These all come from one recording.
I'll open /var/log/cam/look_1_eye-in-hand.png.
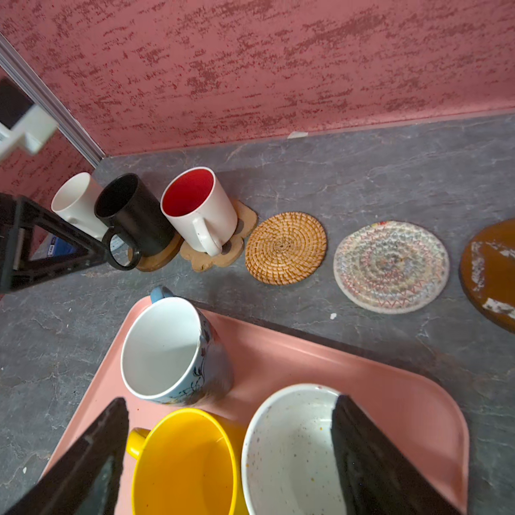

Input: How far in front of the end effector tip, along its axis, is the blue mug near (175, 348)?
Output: 6.2 inches
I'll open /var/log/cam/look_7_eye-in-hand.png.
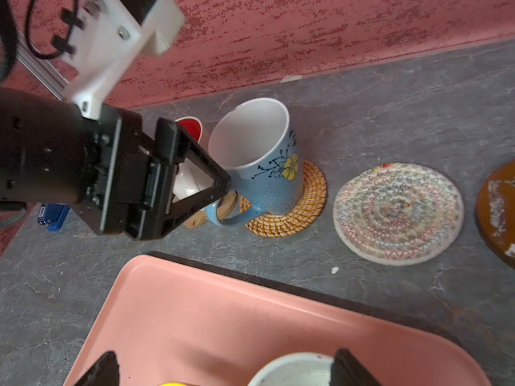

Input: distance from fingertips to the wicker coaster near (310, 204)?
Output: 10.0 inches
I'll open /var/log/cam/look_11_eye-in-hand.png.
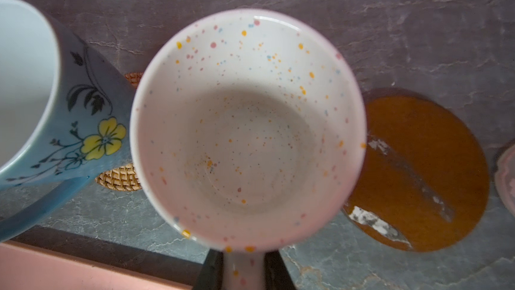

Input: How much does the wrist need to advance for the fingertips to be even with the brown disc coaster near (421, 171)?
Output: 2.3 inches
